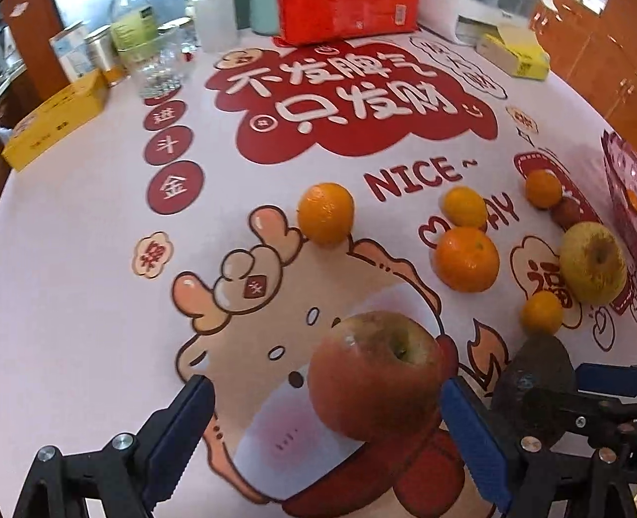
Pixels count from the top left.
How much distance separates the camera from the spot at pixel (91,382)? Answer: I'd say 15.7 cm.
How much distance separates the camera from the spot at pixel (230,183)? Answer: I'd say 23.7 cm.
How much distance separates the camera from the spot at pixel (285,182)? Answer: I'd say 23.7 cm.
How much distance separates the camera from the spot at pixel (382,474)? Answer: I'd say 13.8 cm.
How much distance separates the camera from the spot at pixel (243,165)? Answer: I'd say 24.7 cm.
